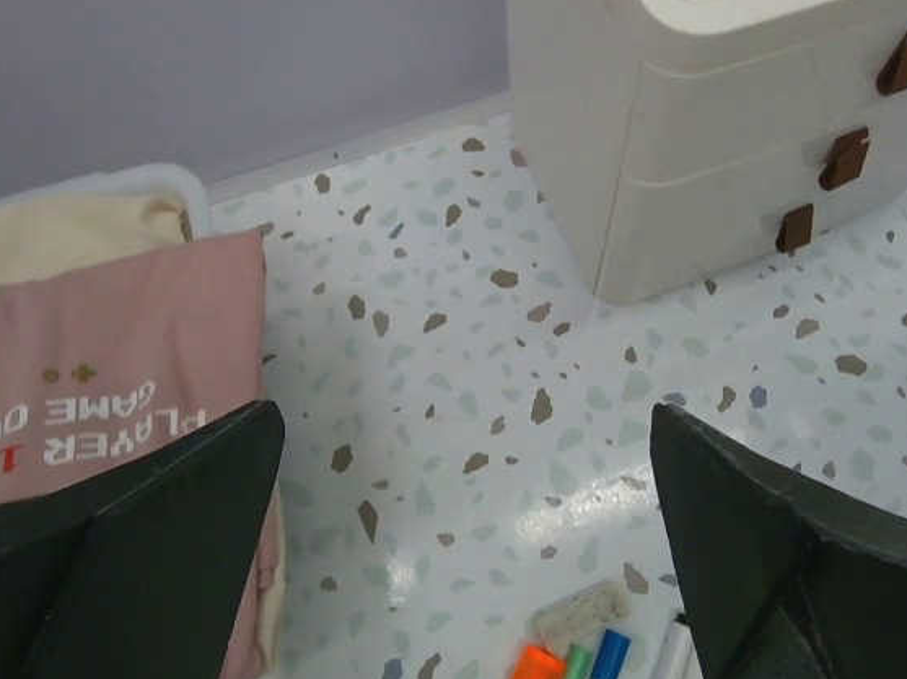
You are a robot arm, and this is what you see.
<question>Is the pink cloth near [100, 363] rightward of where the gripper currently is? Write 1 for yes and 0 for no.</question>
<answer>0</answer>
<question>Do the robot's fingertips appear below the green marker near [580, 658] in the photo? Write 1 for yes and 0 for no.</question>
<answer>0</answer>
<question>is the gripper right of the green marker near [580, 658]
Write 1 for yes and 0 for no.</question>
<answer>0</answer>
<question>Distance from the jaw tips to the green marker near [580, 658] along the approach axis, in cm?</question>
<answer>1.4 centimeters</answer>
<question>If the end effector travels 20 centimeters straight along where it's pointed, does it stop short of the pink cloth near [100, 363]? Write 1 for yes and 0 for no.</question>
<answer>0</answer>
